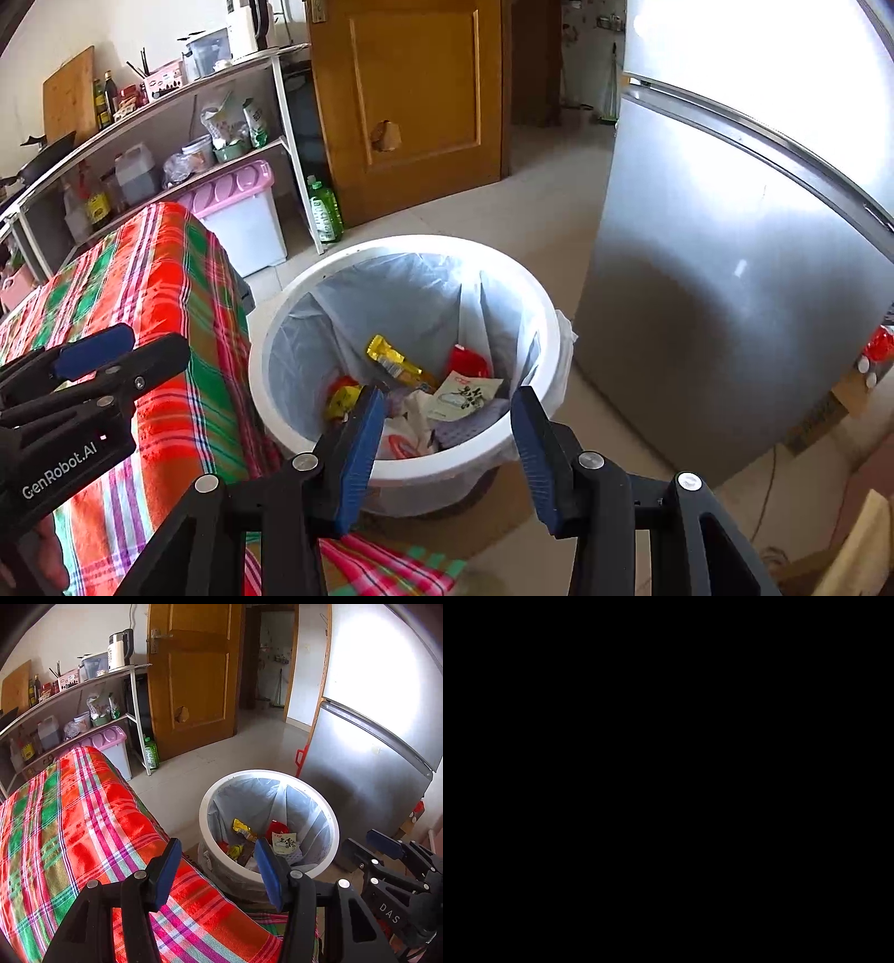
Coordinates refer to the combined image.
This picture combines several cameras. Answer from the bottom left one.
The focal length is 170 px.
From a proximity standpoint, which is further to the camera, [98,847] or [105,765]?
[105,765]

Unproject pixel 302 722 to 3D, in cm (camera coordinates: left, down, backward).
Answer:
(-117.9, -105.7, -204.8)

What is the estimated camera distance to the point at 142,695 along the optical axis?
0.920m

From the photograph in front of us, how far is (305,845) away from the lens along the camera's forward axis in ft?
1.064

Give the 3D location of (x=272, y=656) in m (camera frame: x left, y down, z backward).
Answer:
(-1.048, -2.777, -2.355)

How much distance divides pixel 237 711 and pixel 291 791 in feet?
4.507

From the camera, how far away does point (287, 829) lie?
371 millimetres

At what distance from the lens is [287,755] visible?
56.90 inches

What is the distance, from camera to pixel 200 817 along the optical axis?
0.257 m

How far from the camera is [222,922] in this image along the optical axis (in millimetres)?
114

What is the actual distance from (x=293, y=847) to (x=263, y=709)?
296.7 cm

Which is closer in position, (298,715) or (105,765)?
(105,765)

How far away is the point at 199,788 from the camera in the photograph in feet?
3.435

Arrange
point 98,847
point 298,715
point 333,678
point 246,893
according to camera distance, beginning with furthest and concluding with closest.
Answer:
point 298,715
point 333,678
point 246,893
point 98,847

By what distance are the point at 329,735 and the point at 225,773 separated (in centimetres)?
78.1

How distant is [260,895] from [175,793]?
2.845 feet

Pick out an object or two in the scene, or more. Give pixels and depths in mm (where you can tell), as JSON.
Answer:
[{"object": "refrigerator", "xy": [368, 695]}, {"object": "doorway", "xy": [272, 656], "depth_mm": 2360}]

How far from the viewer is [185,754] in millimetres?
1330
